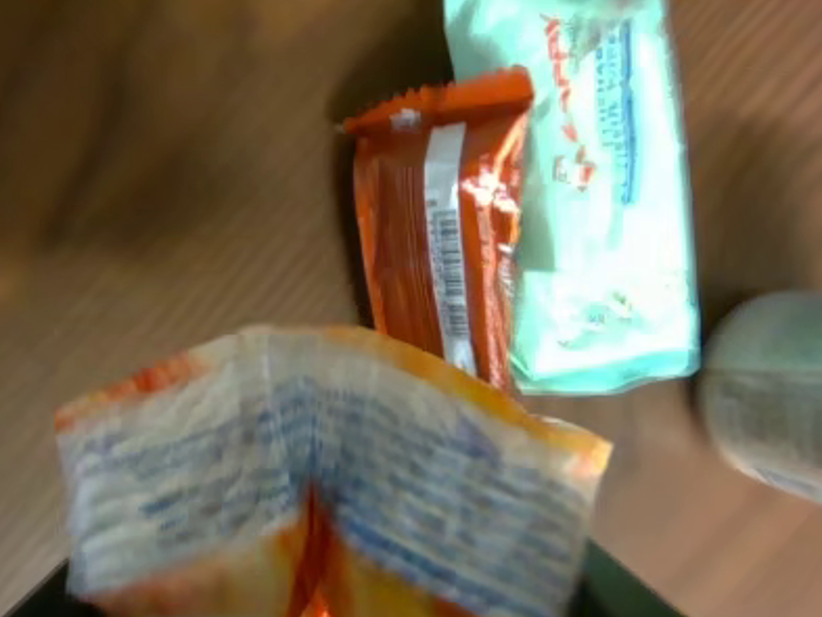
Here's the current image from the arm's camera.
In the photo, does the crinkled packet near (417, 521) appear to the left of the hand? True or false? False.
